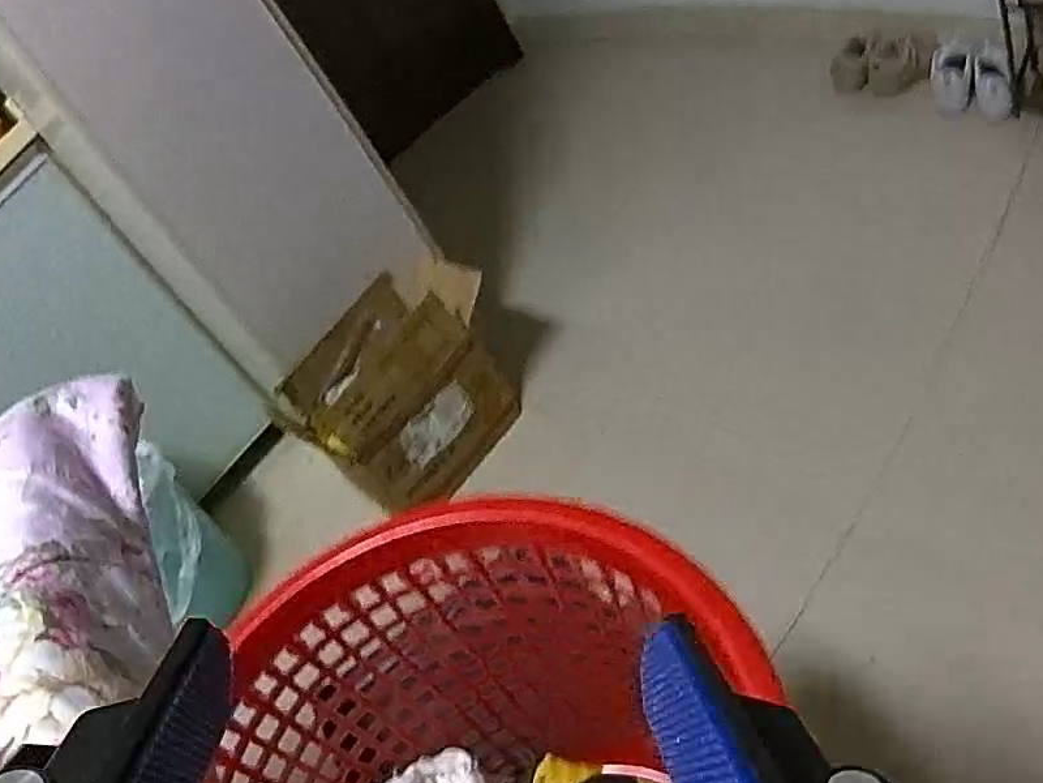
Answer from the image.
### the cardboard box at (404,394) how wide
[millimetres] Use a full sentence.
The width across the cardboard box at (404,394) works out to 297 mm.

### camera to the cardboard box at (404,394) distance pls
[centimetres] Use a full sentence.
The z-distance from the camera to the cardboard box at (404,394) is 112 cm.

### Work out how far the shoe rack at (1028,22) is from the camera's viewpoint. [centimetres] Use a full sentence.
The shoe rack at (1028,22) has a depth from the camera of 98 cm.

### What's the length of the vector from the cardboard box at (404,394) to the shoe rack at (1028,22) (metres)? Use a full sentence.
Going straight from the cardboard box at (404,394) to the shoe rack at (1028,22) covers 1.28 m.

